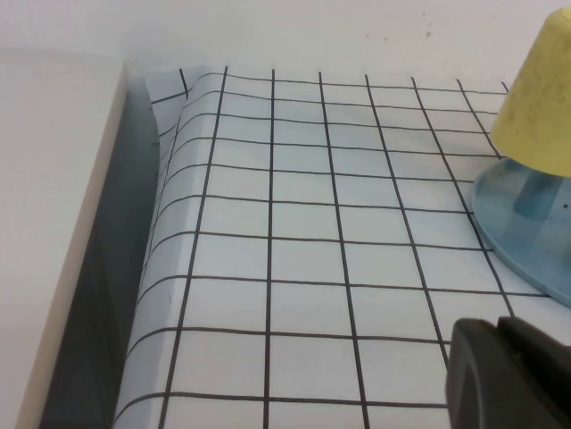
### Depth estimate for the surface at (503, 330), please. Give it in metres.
0.103 metres.

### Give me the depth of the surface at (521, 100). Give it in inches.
13.7 inches.

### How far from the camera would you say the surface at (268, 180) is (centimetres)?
41.7 centimetres.

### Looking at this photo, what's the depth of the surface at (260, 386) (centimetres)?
27.8 centimetres.

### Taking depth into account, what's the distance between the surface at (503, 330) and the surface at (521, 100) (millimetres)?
286 millimetres.

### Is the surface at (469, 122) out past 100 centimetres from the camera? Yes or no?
No.

